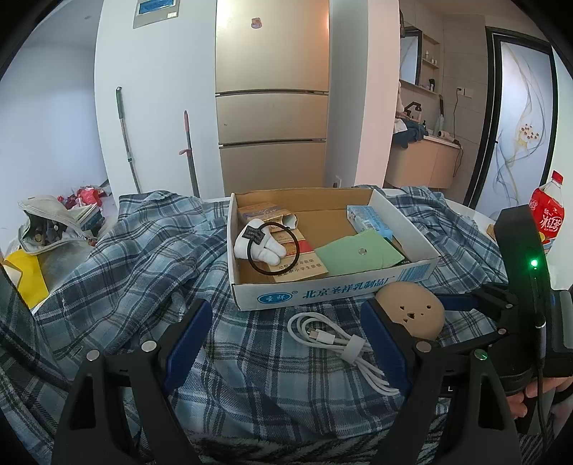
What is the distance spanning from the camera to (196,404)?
4.87 inches

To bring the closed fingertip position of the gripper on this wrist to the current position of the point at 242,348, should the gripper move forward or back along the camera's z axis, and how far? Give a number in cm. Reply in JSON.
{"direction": "forward", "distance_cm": 3.7}

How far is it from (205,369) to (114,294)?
0.14 metres

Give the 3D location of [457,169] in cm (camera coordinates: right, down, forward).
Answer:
(146.8, -62.3, 139.5)

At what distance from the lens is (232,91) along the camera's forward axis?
30.47 inches

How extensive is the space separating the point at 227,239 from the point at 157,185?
1514 millimetres

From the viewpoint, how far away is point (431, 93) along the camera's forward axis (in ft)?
4.42

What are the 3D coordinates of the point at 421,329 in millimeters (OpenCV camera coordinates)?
(126, 82, 165)

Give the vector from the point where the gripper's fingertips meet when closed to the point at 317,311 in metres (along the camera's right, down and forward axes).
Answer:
(0.030, 0.033, 0.077)

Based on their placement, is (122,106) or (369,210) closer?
(369,210)

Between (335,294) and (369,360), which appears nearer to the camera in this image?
(369,360)

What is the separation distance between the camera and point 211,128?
126.9 centimetres

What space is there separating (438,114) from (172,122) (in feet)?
7.47

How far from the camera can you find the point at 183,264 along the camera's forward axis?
229 mm

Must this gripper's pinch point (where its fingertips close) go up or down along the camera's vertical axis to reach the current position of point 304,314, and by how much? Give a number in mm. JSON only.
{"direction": "down", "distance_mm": 34}

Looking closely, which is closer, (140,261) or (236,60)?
(140,261)

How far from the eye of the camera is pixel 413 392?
46 mm

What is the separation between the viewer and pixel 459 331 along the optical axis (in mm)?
174

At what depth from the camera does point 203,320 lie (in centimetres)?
9.2

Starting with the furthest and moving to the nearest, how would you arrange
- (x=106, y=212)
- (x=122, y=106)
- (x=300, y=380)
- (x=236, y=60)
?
(x=106, y=212)
(x=122, y=106)
(x=236, y=60)
(x=300, y=380)

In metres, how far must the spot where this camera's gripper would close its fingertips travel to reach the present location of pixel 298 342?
0.07

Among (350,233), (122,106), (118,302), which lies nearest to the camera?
(118,302)

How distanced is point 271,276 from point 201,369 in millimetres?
112

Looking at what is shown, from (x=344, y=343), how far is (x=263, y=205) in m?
0.22

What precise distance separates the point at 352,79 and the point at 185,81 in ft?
3.42

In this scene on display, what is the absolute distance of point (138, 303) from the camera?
0.569 feet

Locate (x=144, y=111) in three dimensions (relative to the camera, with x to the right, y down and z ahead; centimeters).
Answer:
(-94.1, -86.8, 104.6)
